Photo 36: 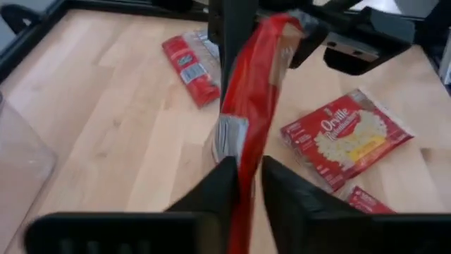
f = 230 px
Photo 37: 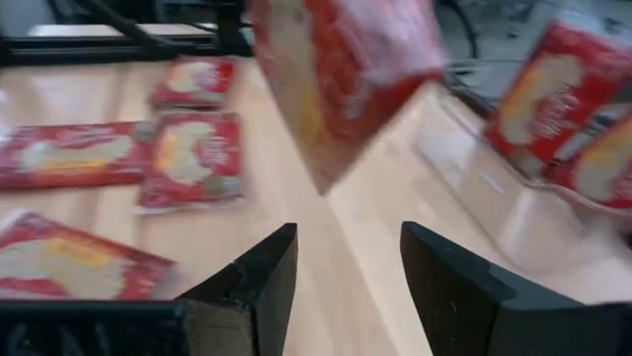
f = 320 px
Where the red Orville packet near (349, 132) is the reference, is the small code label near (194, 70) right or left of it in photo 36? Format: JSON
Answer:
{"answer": "left"}
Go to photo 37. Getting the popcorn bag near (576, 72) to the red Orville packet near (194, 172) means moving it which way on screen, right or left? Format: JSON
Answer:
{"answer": "left"}
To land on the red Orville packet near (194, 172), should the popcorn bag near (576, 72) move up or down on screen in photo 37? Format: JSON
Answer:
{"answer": "down"}
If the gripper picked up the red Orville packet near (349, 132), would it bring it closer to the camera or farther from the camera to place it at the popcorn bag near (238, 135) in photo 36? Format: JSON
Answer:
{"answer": "closer"}
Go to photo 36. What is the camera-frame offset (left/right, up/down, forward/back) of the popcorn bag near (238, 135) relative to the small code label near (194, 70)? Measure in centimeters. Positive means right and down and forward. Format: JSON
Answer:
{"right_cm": 5.6, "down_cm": 9.5, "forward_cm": -26.2}
